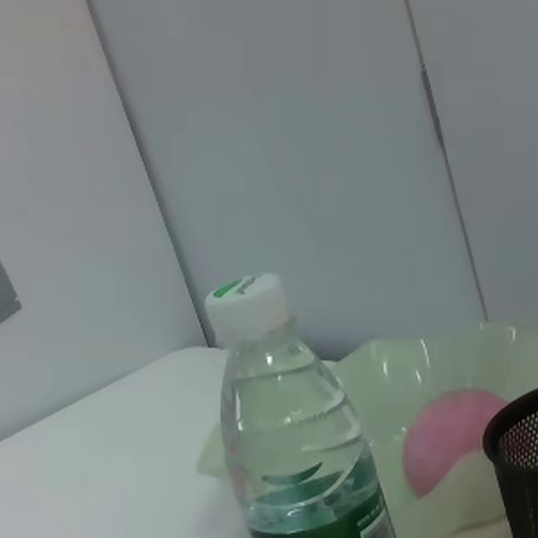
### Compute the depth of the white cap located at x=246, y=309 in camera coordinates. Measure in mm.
about 415 millimetres

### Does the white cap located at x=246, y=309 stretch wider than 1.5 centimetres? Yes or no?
yes

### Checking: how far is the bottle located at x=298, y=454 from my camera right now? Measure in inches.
about 17.0 inches

